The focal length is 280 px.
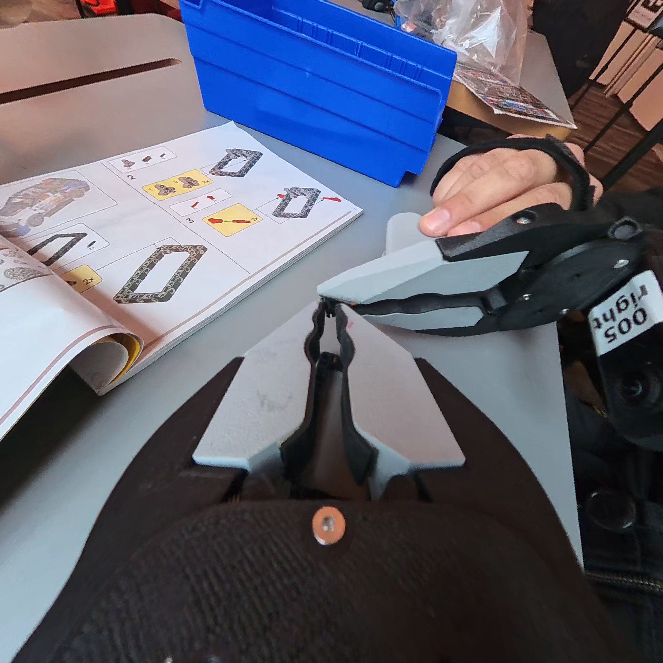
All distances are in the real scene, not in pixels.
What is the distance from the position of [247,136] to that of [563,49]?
10.297 ft

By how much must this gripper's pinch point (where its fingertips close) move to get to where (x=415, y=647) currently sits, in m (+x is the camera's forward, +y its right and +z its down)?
(-0.114, 0.012, 0.058)

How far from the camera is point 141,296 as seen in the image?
0.185 m

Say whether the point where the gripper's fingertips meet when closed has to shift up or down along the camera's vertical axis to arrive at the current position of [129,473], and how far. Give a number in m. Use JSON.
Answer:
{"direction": "down", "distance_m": 0.046}

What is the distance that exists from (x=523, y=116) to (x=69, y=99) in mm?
568

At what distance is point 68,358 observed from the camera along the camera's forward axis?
115 millimetres

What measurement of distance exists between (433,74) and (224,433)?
0.530 meters

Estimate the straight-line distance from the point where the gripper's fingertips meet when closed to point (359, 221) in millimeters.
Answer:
174

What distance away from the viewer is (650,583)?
176 millimetres

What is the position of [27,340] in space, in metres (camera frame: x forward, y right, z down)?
(0.119, -0.130, 0.004)

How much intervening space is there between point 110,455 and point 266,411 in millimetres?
118

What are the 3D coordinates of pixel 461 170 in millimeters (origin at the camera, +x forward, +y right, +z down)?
(182, 85, -105)

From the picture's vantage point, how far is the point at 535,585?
43mm

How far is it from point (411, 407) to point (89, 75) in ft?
1.730

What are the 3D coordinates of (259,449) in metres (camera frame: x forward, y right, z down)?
(0.066, -0.017, 0.028)

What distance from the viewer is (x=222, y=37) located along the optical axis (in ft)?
0.928

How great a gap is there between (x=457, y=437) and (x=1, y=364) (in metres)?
0.175

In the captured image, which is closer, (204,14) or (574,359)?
(204,14)

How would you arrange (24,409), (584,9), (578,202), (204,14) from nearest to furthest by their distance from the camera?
(24,409) < (578,202) < (204,14) < (584,9)

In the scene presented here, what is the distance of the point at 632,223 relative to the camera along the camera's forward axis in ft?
0.426

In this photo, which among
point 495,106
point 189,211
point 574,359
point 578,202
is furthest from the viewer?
point 574,359

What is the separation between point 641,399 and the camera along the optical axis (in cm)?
12.3

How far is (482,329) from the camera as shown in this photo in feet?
0.613

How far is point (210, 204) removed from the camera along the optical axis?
0.249m

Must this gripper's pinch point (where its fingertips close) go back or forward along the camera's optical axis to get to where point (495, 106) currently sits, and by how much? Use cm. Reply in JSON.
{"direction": "forward", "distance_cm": 24.3}

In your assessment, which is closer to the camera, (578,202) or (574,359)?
(578,202)

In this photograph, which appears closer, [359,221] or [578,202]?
[578,202]
